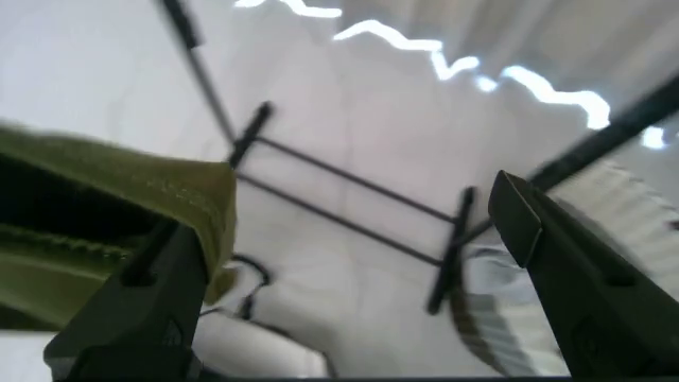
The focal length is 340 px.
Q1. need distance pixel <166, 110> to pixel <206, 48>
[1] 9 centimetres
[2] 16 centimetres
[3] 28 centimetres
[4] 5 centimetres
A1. 3

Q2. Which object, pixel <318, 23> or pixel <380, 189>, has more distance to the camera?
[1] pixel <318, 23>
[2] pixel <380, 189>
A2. 1

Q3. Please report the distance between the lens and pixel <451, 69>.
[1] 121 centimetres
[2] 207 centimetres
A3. 1

